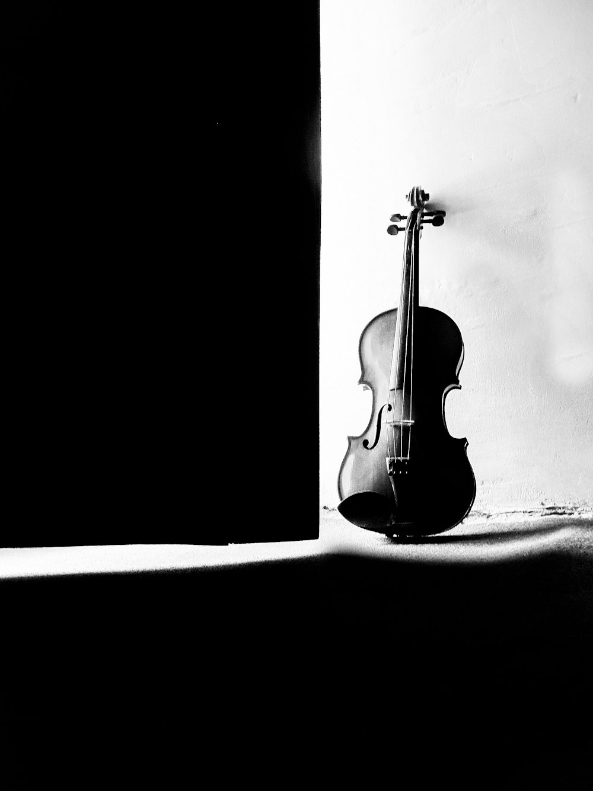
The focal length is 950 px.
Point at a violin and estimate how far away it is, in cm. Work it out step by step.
Position in the image: (409, 412)
Opposite edges: (404, 535), (416, 187)
Apparent span = sqrt((416 - 404)^2 + (535 - 187)^2) = 348 px
Actual span: about 58.5 cm
Depth = focal length * actual span / apparent span = 950 * 58.5 / 348 = 159.7 cm
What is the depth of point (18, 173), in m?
1.127
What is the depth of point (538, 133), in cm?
182.5
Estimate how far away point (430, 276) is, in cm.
187.5
